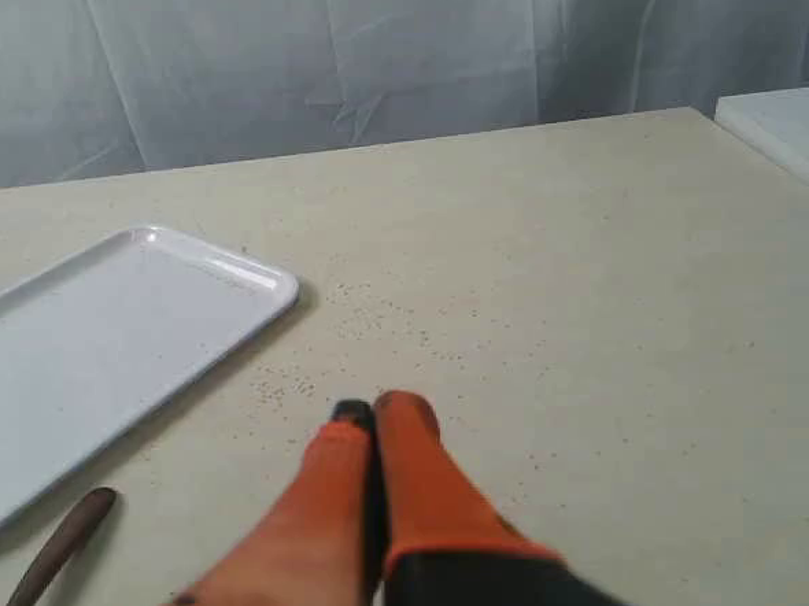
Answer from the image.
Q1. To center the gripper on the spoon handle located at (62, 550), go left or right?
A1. left

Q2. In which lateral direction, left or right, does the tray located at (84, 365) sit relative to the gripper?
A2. left

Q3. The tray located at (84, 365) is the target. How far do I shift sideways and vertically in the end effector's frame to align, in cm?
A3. 17.7 cm to the left, 13.3 cm down

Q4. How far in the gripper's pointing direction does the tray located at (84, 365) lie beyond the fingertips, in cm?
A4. 28.1 cm

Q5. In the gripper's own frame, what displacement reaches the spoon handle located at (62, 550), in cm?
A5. 13.8 cm to the left, 15.3 cm down, 14.4 cm forward

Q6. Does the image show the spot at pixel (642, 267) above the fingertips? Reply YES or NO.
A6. YES

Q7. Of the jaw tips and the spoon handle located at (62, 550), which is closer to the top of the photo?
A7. the jaw tips

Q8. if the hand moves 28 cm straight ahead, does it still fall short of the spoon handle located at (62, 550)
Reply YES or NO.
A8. NO

